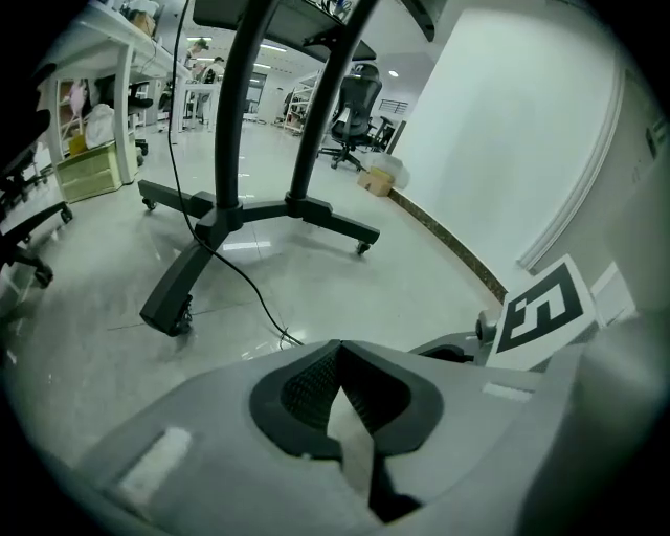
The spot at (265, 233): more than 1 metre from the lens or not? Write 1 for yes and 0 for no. 0
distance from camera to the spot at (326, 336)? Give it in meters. 0.316 metres.
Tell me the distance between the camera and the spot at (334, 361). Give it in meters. 0.093 metres.
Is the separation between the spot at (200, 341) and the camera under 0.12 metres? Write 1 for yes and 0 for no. 0
